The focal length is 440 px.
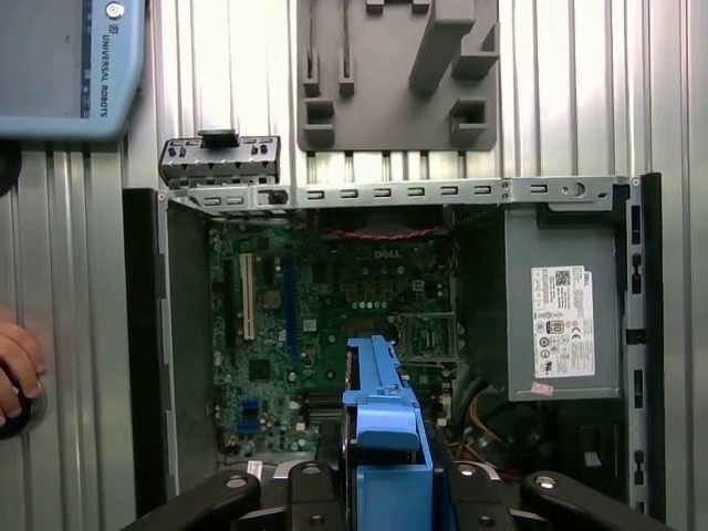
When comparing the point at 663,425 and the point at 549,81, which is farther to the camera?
the point at 549,81

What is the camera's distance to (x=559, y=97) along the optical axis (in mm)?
462

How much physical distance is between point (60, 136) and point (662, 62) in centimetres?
62.8

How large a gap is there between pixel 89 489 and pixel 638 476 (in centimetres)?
52.3

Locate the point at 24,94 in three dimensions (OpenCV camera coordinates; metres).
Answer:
(-0.327, -0.176, 0.430)

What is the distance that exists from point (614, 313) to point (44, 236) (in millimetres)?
542

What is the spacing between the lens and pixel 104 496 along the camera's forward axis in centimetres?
47.0

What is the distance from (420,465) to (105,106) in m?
0.457

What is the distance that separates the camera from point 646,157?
0.463 metres

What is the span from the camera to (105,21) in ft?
1.390

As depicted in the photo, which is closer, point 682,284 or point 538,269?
point 538,269

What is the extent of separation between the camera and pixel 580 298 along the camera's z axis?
0.304m

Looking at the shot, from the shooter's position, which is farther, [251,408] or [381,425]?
[251,408]

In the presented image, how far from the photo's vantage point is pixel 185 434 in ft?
1.076

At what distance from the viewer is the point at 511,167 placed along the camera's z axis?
46.3cm

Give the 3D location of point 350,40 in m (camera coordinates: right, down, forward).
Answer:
(-0.004, -0.240, 0.452)

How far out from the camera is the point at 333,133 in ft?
1.404
